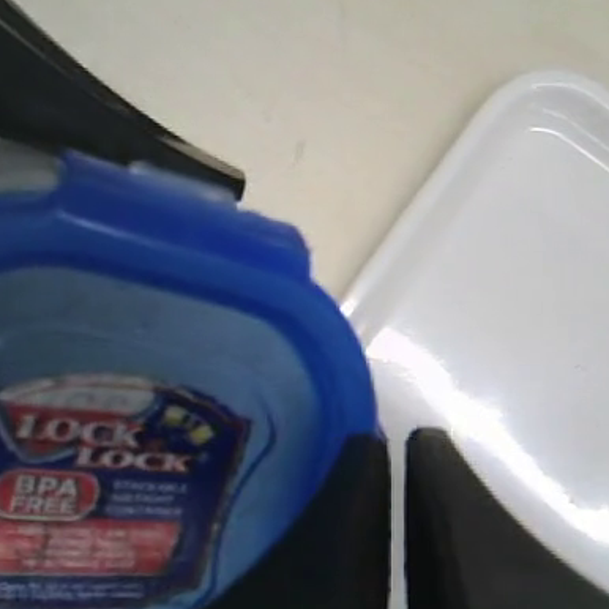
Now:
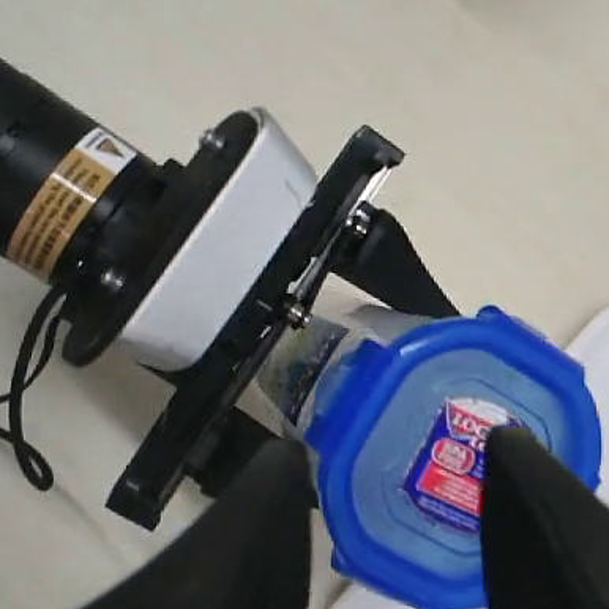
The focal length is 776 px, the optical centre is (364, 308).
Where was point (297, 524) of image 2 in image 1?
on the gripper
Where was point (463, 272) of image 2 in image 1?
[268, 58]
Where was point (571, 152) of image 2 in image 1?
out of view
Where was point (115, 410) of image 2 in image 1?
out of view
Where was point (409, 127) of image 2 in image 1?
out of view
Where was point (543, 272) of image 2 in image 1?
[397, 38]
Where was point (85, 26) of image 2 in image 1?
out of view
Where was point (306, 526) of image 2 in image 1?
on the gripper
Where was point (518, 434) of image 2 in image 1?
on the gripper
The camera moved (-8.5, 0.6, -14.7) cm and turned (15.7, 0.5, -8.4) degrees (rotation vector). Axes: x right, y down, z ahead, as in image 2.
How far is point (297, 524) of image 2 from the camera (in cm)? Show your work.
Same point in image 1: it moves with the camera, so can't triangulate
Depth ≈ 9.8 cm
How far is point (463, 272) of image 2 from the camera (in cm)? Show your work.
Same point in image 1: (268, 58)
Lens distortion: small
Corrected for the turn = (268, 58) rotated by (-15.7, -0.5, 8.4) degrees = (287, 267)
Disparity in x = 287 − 463 = -176 px
Pixels from centre = 287 − 364 = -77 px
Depth = (focal length × move right − pixels from centre × move ahead) ÷ disparity = (776 × (-8.5) − (-77) × (-14.7)) ÷ (-176) = (-6596 − 1131.9) ÷ (-176) = -7727.9 ÷ (-176) = 43.9 cm
